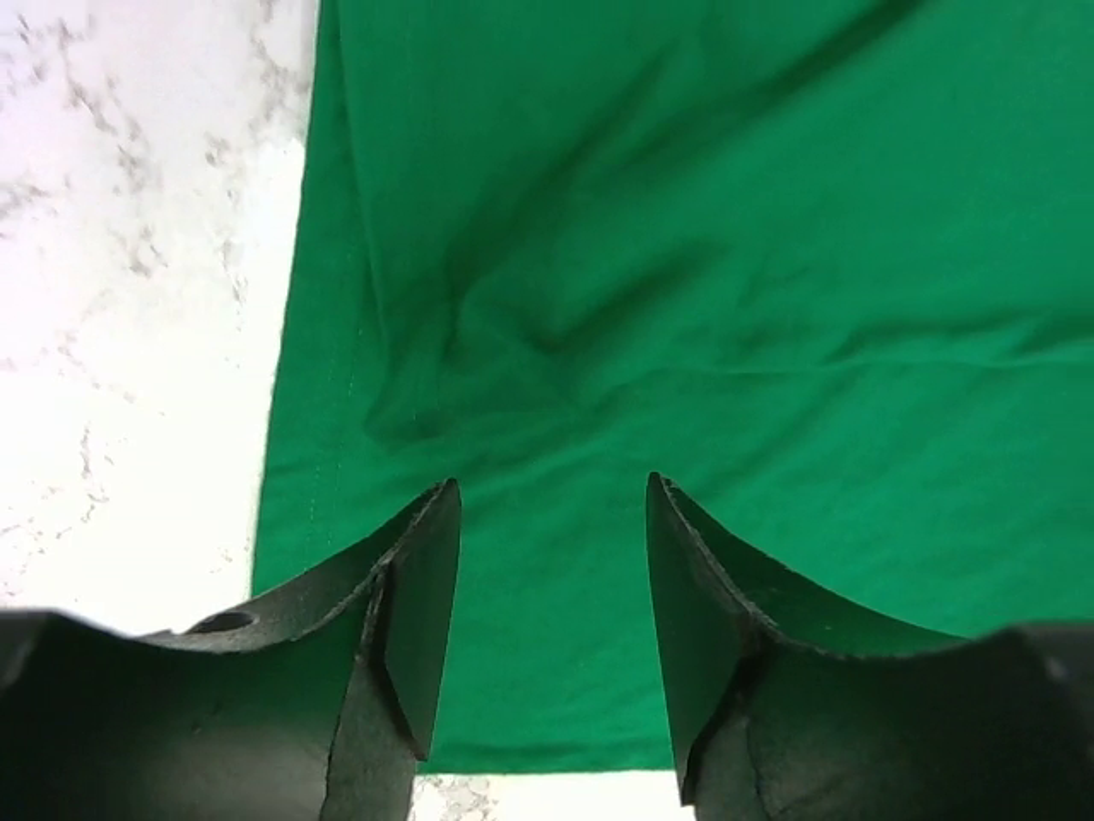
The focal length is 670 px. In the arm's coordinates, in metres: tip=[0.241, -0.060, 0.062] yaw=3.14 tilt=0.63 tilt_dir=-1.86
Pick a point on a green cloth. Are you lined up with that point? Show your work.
Green cloth: pixel (754, 248)
Where the gripper would land if lowered vertically: (515, 428)
Error right in the image: about 0.071 m
Error up in the image: about 0.051 m
Image right, in the arm's axes = (cos(yaw), sin(yaw)) = (cos(3.14), sin(3.14)) = (-1.000, 0.002)
Image up, in the arm's axes = (-sin(yaw), cos(yaw)) = (-0.002, -1.000)
Move = error right * image right + error up * image up = 0.071 * (-1.000, 0.002) + 0.051 * (-0.002, -1.000) = (-0.071, -0.051) m
Target = tip + move = (0.241, -0.060) + (-0.071, -0.051) = (0.170, -0.111) m
Length of the move = sqrt((-0.071)^2 + (-0.051)^2) = 0.087 m
Lined up (within 0.02 m)? 0.087 >= 0.02, so no
